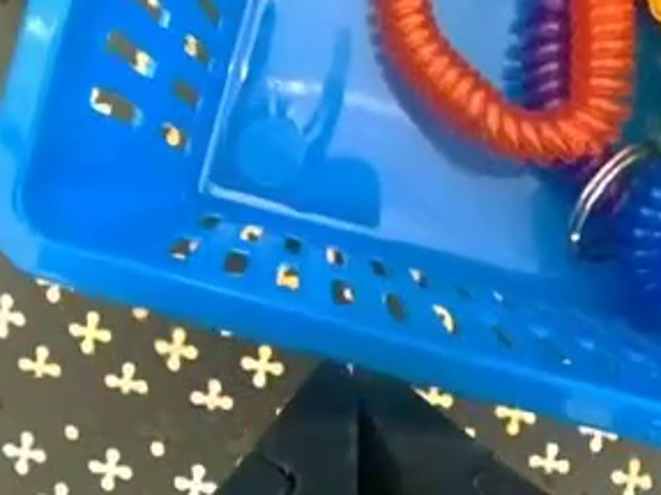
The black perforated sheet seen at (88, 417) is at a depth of 13.8 cm.
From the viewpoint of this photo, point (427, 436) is 7.9 cm away.
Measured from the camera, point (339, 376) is 9.9 cm away.
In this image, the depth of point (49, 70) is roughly 8.2 cm.
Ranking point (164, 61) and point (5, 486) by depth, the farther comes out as point (5, 486).
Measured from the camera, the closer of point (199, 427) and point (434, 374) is point (434, 374).
